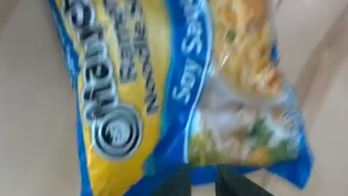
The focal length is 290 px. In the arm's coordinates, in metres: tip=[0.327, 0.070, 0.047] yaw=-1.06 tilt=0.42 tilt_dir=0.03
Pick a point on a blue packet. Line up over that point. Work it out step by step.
Blue packet: pixel (175, 79)
Where the gripper would land: (178, 162)
Offset right in the picture ~ -0.008 m
Offset up in the picture ~ 0.040 m
Picture right, in the arm's axes = (cos(yaw), sin(yaw)) = (cos(-1.06), sin(-1.06)) = (0.489, -0.872)
Picture up, in the arm's axes = (-sin(yaw), cos(yaw)) = (0.872, 0.489)
Move = offset right * picture right + offset up * picture up = -0.008 * (0.489, -0.872) + 0.040 * (0.872, 0.489) = (0.031, 0.027) m
New position = tip + move = (0.327, 0.070) + (0.031, 0.027) = (0.358, 0.097) m
Length of the move = sqrt(0.031**2 + 0.027**2) = 0.041 m
Lined up to begin with (within 0.02 m)? 0.041 >= 0.02, so no
